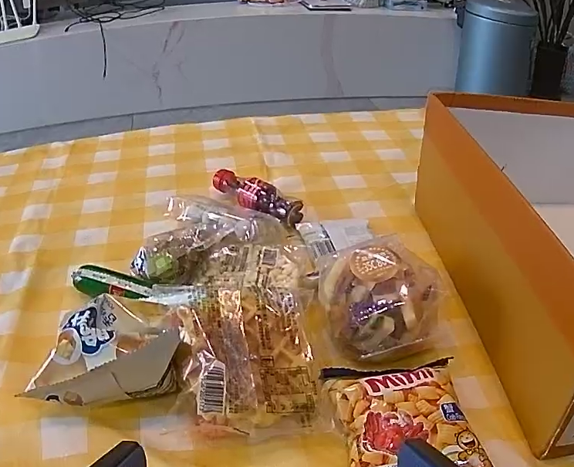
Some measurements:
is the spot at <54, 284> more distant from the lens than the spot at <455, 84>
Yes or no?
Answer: no
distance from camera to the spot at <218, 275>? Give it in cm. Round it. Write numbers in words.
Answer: forty-one centimetres
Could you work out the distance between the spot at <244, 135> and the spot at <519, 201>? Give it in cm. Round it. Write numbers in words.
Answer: forty centimetres
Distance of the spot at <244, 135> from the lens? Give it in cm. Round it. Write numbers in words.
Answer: sixty-six centimetres
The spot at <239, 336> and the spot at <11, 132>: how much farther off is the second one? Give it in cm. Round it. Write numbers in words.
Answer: one hundred thirty-eight centimetres
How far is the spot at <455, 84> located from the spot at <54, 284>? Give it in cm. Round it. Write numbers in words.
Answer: one hundred seventy-five centimetres
